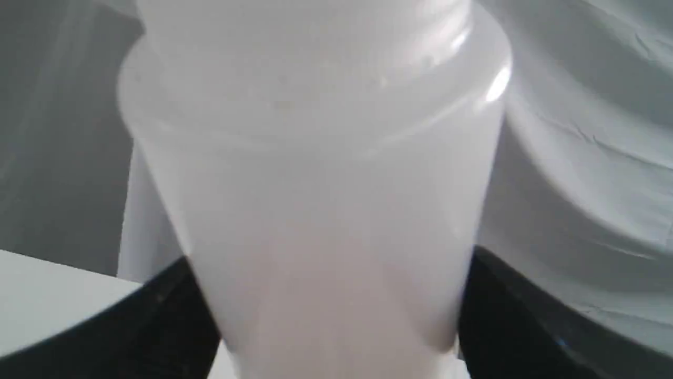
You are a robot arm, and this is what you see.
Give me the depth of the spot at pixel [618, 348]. It's about 7.1 cm away.
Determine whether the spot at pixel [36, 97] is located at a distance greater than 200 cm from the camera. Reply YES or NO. NO
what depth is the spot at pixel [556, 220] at It's 114.2 cm away.
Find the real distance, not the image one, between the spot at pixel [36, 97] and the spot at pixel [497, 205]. About 97.8 cm apart.
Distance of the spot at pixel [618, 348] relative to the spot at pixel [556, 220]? I'd say 118.0 cm.
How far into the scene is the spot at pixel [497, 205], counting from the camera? It's 112.2 cm away.
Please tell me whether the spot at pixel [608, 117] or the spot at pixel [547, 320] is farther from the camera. The spot at pixel [608, 117] is more distant.
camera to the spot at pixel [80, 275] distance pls It's about 43.2 cm away.
